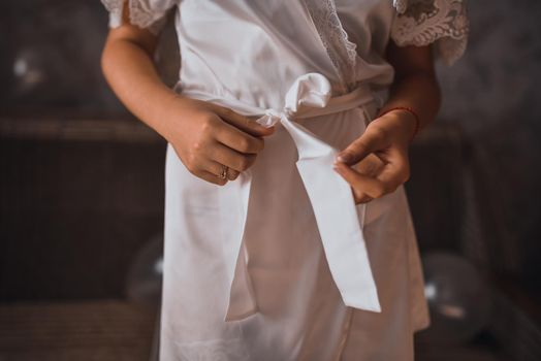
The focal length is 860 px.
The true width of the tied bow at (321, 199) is 5.7 inches.
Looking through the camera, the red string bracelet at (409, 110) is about 48.0 inches away.
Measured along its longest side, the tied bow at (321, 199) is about 11.9 inches.
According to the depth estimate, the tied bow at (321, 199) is 44.4 inches from the camera.
